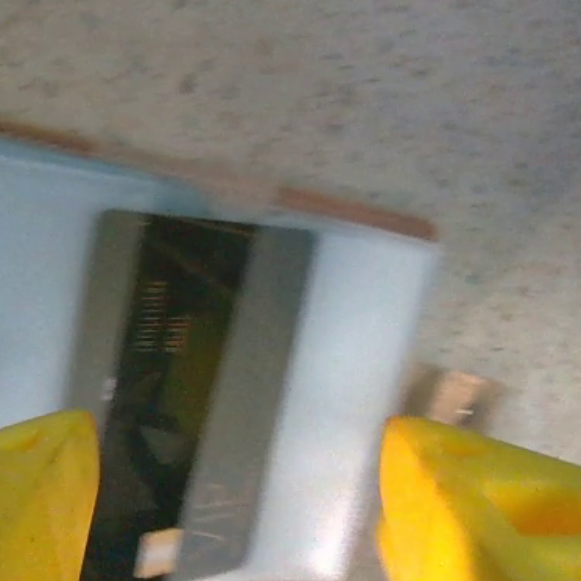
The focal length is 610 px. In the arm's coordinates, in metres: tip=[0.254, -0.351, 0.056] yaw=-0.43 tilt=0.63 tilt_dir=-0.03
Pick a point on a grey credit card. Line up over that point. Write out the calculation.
Grey credit card: at (192, 299)
Going straight down, the gripper lands at: (139, 360)
Offset right in the picture ≈ 0.012 m
Offset up in the picture ≈ 0.011 m
Picture right, in the arm's axes = (cos(yaw), sin(yaw)) = (cos(-0.43), sin(-0.43)) = (0.909, -0.417)
Picture up, in the arm's axes = (-sin(yaw), cos(yaw)) = (0.417, 0.909)
Move = offset right · picture right + offset up · picture up = 0.012 · (0.909, -0.417) + 0.011 · (0.417, 0.909) = (0.015, 0.005) m
Target = tip + move = (0.254, -0.351) + (0.015, 0.005) = (0.269, -0.346) m
Length of the move = √(0.015² + 0.005²) = 0.016 m
Lined up already (within 0.02 m)? 0.016 < 0.02, so yes
